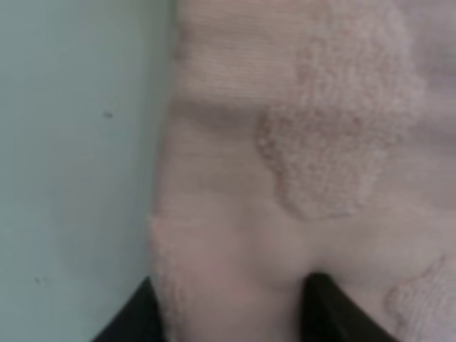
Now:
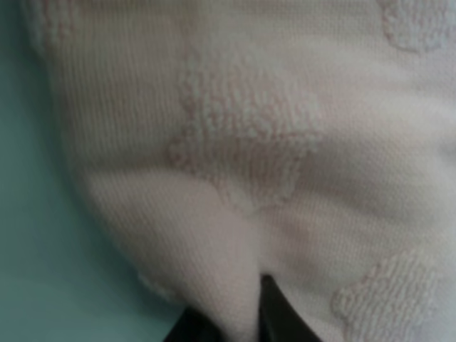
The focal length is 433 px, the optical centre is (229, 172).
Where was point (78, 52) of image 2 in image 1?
out of view
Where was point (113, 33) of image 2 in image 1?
out of view
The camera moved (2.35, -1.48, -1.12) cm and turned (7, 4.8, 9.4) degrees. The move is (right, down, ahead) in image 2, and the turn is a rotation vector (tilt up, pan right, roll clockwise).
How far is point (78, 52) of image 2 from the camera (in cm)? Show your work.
Same point in image 1: out of view, so can't triangulate
Estimated depth ≈ 9.6 cm
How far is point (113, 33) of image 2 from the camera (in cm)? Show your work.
Same point in image 1: out of view, so can't triangulate
Estimated depth ≈ 9.7 cm
